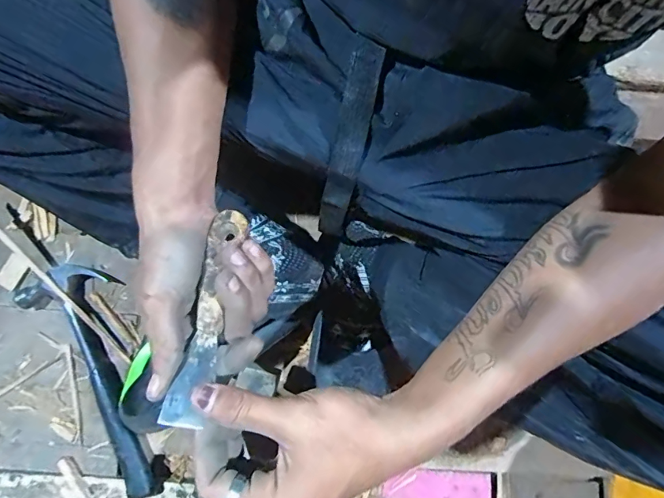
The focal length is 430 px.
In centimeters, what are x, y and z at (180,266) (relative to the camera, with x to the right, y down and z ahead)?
(-10.2, 1.2, 29.1)

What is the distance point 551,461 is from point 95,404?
0.619 meters

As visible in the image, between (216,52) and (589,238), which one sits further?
(216,52)

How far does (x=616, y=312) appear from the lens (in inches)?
10.39

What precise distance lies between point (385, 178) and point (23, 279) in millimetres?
545

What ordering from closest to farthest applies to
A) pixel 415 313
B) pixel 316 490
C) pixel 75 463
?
1. pixel 316 490
2. pixel 415 313
3. pixel 75 463

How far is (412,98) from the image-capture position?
1.067 feet

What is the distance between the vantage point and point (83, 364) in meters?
0.585

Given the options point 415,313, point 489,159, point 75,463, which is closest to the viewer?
point 489,159

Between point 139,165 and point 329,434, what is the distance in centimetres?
22.6

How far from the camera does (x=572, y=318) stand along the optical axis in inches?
10.44

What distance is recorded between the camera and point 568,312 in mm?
265

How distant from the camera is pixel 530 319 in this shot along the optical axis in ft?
0.873

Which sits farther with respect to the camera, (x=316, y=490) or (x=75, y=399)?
(x=75, y=399)

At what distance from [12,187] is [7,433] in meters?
0.357

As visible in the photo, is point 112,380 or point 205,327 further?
point 112,380

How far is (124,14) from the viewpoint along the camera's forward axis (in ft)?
1.000

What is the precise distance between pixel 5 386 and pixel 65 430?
4.13 inches

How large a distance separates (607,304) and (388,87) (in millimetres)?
211

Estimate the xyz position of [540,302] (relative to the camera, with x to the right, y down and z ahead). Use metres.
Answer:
(0.129, 0.033, 0.268)

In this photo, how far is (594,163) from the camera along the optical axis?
345 mm

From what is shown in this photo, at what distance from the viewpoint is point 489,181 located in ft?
1.134

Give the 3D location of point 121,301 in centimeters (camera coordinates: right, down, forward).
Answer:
(-29.1, 7.3, 59.8)
